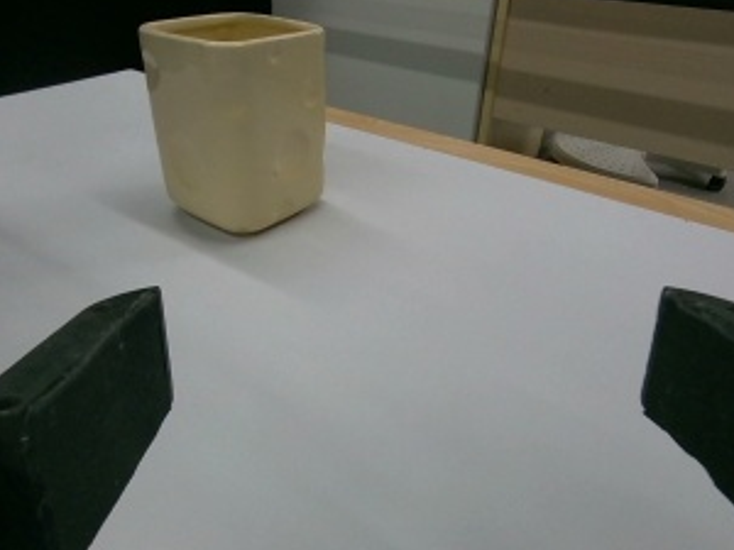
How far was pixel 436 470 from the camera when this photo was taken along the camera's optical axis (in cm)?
18.6

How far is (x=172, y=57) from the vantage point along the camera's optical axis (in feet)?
0.88

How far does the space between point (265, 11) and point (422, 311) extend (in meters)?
1.34

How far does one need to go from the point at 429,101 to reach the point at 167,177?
52.32 inches

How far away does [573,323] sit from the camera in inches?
10.19

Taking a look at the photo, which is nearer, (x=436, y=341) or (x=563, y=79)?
(x=436, y=341)

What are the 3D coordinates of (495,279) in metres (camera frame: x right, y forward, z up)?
(0.069, 0.287, -0.003)

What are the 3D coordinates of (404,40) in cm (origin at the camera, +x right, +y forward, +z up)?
(10.6, 148.9, 65.7)

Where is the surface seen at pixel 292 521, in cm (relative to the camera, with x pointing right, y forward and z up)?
(-2.4, 16.7, -7.8)

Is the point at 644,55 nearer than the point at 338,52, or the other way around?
the point at 644,55

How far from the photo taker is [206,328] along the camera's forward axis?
24.4 cm

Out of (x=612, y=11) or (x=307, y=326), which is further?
(x=612, y=11)

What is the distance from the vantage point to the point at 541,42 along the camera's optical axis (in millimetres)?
1336

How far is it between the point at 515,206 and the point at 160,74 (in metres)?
0.23

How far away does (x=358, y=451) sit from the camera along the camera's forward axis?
0.19 m

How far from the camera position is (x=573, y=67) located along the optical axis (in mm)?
1326

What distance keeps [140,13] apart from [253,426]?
3.654 feet

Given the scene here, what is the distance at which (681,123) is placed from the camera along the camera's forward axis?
1.25m

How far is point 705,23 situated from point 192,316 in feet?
4.30

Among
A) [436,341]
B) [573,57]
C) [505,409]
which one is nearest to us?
[505,409]

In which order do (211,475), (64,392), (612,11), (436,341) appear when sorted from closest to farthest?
(64,392) < (211,475) < (436,341) < (612,11)

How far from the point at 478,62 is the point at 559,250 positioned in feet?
4.08

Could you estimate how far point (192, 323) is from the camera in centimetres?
24.7
